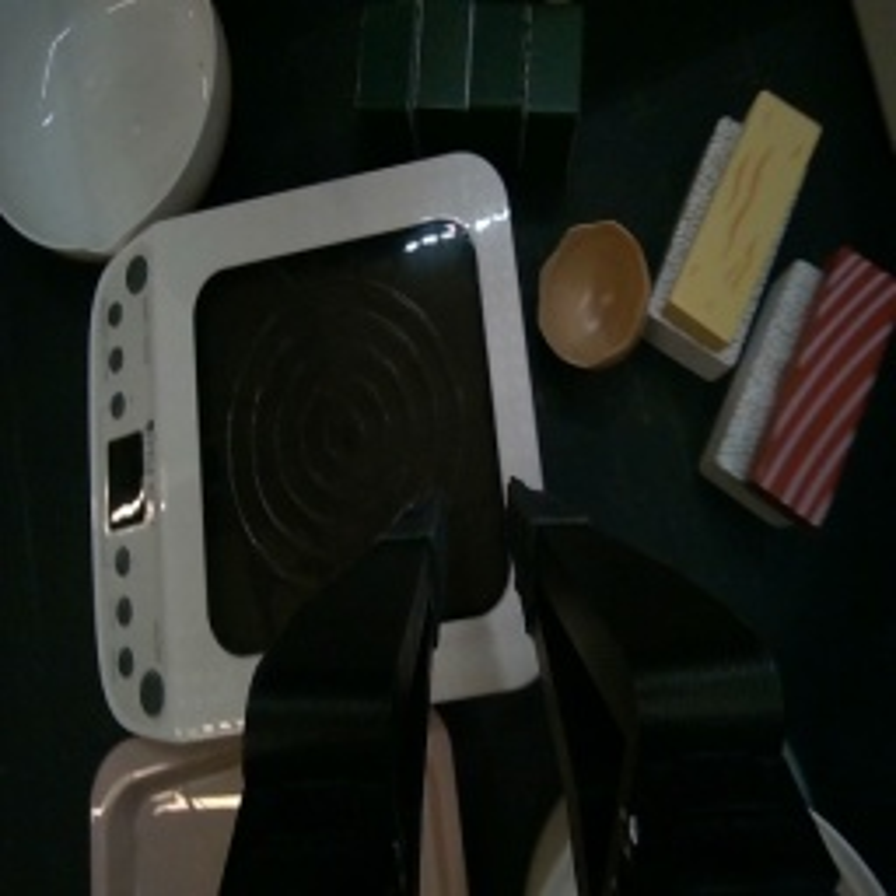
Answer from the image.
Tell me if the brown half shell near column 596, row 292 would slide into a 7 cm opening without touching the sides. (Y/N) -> Y
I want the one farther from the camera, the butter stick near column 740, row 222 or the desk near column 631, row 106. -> desk
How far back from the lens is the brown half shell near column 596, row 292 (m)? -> 0.236
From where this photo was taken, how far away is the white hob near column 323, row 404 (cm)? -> 22.4
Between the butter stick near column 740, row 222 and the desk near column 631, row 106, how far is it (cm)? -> 7.8
